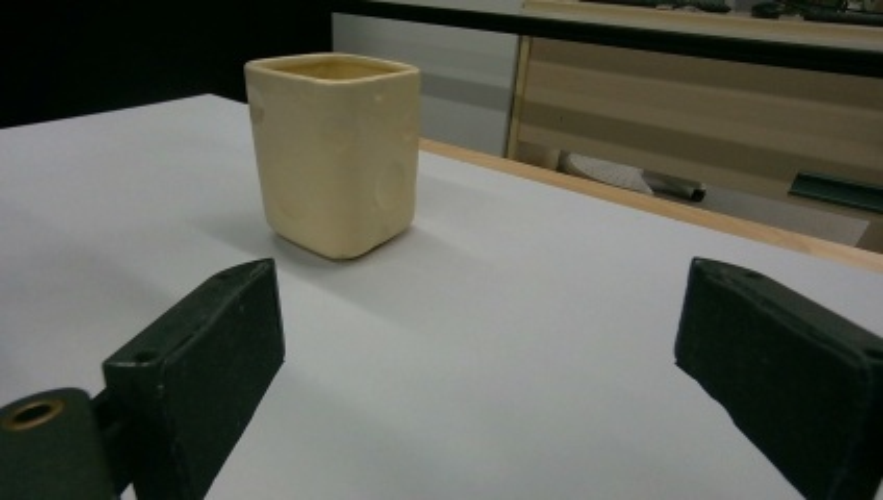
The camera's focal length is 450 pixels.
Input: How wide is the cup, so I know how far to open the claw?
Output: About 9.6 centimetres
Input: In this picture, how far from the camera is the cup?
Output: About 23.8 centimetres
